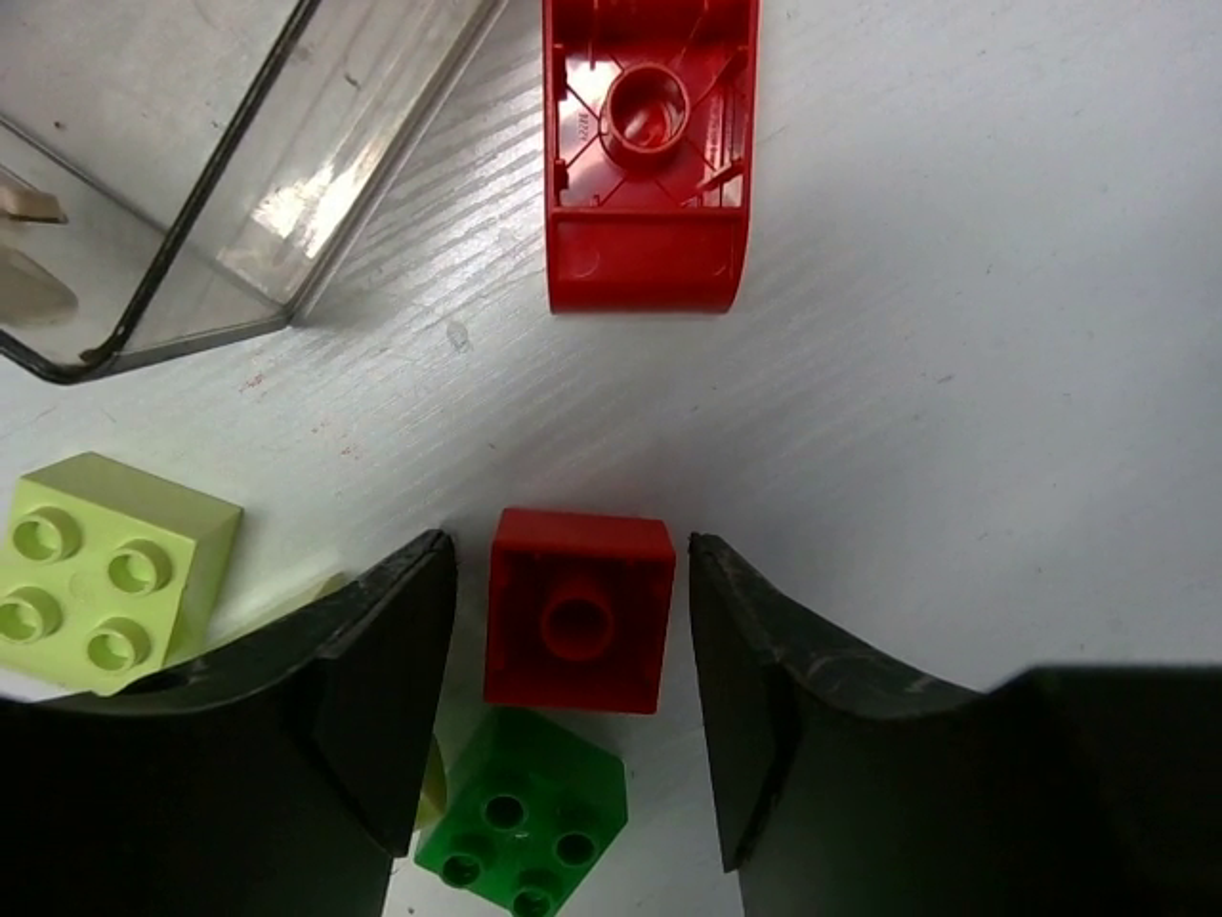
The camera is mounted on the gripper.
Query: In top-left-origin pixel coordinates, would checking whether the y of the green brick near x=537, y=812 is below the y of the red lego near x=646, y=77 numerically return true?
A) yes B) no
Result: B) no
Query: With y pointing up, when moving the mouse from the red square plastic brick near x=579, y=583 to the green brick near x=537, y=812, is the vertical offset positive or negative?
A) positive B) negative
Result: B) negative
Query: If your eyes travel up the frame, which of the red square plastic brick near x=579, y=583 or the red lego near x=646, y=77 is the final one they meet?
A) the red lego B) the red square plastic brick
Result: A) the red lego
